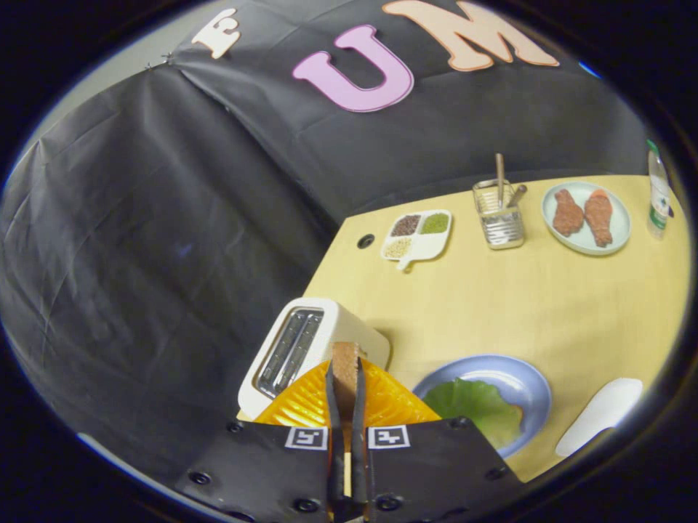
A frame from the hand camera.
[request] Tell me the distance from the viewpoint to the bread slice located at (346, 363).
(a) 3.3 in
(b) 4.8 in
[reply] (b) 4.8 in
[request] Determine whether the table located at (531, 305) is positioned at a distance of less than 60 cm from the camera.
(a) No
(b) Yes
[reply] (b) Yes
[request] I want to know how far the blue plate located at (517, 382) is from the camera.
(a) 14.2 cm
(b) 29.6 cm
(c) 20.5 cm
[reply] (c) 20.5 cm
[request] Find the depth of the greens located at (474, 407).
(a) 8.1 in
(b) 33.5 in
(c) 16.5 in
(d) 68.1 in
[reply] (a) 8.1 in
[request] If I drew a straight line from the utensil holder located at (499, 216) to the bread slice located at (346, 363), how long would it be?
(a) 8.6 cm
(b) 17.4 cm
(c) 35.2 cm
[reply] (c) 35.2 cm
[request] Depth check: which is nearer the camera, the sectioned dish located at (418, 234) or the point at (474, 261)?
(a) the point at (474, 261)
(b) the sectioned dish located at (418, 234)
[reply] (a) the point at (474, 261)
